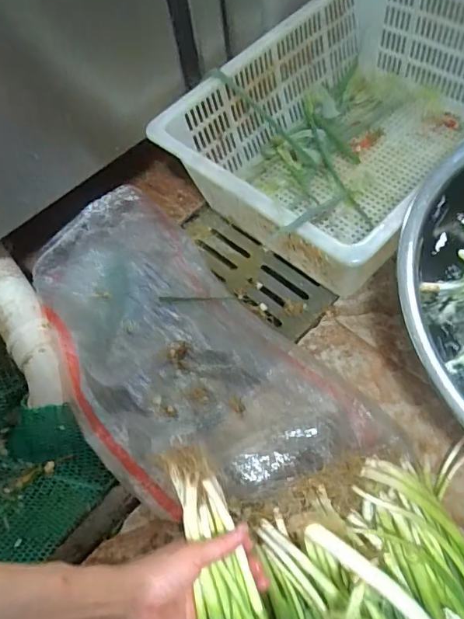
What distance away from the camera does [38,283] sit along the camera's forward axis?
838mm

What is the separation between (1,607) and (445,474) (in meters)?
0.51

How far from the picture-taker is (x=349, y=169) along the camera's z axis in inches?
35.61

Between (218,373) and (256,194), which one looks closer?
(256,194)

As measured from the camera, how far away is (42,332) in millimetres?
732

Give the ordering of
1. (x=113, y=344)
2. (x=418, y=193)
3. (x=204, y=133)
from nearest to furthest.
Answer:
(x=418, y=193) < (x=113, y=344) < (x=204, y=133)

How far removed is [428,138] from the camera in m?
0.92

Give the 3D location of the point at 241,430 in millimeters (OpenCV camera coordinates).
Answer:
(14, 170, 674)

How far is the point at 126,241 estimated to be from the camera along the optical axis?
85.7cm

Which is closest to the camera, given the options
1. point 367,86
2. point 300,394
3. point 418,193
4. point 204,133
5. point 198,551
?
point 198,551

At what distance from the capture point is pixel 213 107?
834 mm

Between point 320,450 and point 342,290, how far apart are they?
0.26m

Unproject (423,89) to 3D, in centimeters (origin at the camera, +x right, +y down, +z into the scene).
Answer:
(37.6, -42.7, 96.1)

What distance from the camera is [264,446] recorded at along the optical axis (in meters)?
0.65

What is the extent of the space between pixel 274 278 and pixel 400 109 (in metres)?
0.45

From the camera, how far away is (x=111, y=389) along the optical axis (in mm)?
723

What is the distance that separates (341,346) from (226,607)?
420 millimetres

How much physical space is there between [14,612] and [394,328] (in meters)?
0.60

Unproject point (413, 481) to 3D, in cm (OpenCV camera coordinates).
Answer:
(20.4, 19.3, 52.5)

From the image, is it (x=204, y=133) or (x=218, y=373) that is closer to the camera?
(x=218, y=373)

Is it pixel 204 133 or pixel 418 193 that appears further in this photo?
pixel 204 133

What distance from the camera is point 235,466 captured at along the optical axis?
24.94 inches

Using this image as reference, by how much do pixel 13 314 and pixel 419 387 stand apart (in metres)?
0.60
